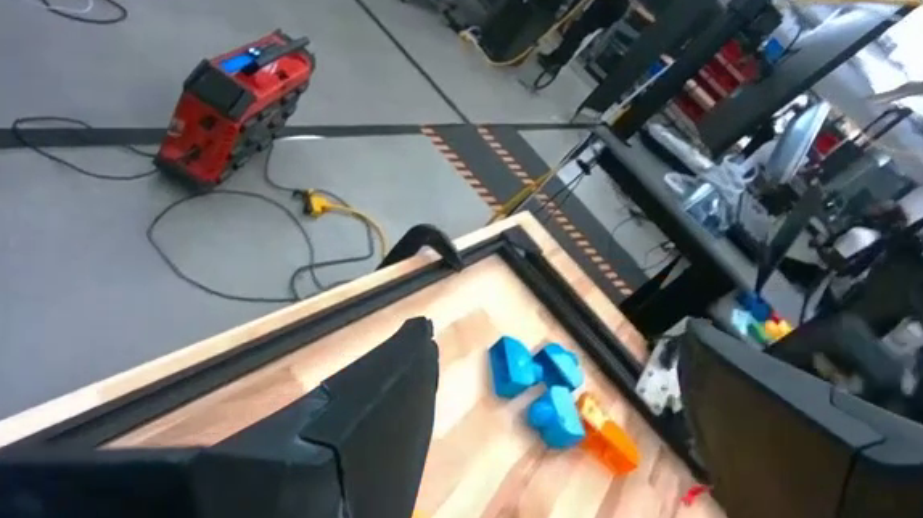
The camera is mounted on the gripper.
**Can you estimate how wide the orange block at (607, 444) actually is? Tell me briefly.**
Something like 4.8 centimetres.

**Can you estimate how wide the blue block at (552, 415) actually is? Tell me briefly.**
Something like 6.5 centimetres.

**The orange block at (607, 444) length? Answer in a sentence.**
I'd say 9.5 centimetres.

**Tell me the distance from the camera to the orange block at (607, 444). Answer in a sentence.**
I'd say 61.4 centimetres.

